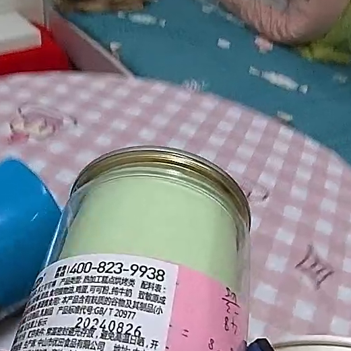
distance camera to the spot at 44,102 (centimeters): 33
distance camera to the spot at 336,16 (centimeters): 122
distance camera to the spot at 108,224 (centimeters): 12
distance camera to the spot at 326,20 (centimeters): 123
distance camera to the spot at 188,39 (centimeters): 123
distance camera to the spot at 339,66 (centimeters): 129
